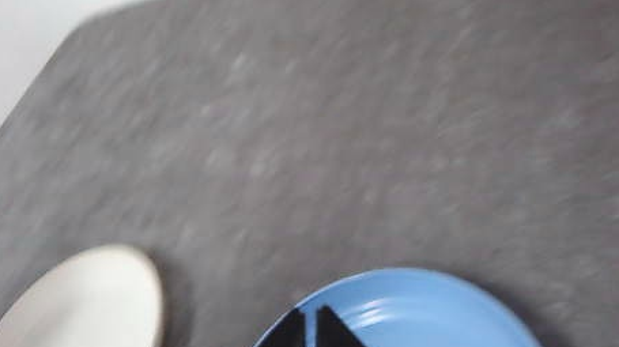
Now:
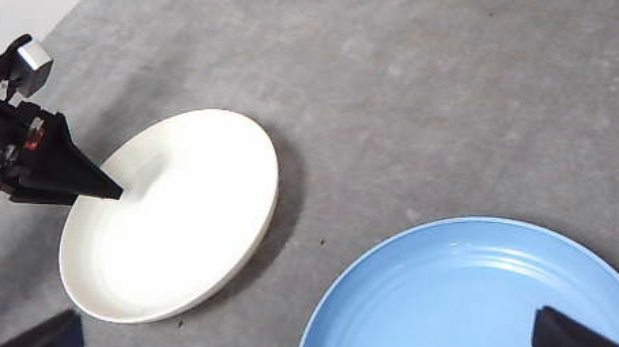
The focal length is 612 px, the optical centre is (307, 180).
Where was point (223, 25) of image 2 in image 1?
[95, 173]
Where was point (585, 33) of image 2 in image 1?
[408, 94]
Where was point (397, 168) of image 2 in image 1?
[276, 255]
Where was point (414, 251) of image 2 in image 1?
hidden
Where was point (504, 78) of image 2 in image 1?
[351, 150]
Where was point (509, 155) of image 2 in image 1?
[370, 215]
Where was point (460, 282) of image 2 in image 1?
hidden
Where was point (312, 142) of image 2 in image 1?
[194, 255]
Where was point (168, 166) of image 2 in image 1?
[58, 322]
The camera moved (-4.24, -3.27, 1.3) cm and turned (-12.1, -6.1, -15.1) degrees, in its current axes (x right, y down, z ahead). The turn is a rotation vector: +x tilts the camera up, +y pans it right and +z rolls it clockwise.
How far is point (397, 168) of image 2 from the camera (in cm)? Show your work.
Same point in image 1: (276, 255)
Lens distortion: small
Without the rotation = (276, 255) rotated by (12.1, 6.1, 15.1) degrees = (339, 125)
Shift in x = 339 - 397 = -58 px
Pixels from centre = 339 - 307 = 32 px
Depth = (focal length · move right - pixels from centre · move ahead) / shift = (612 · (-4.24) - 32 · 1.3) / (-58) = (-2594.88 - 41.6) / (-58) = -2636.48 / (-58) = 45.5 cm
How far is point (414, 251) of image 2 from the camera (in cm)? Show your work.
Same point in image 1: hidden, so can't triangulate
Estimated depth ≈ 39.1 cm
